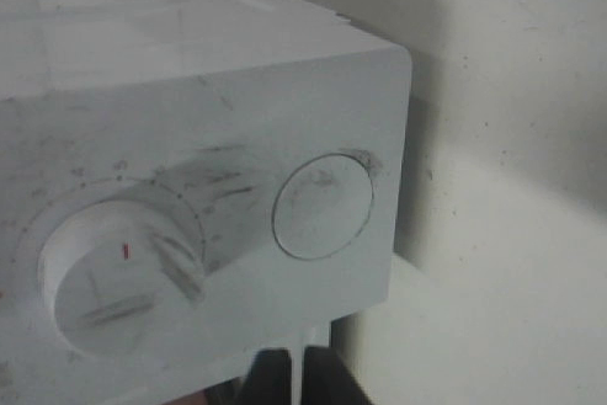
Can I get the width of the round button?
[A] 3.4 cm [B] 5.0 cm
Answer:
[A]
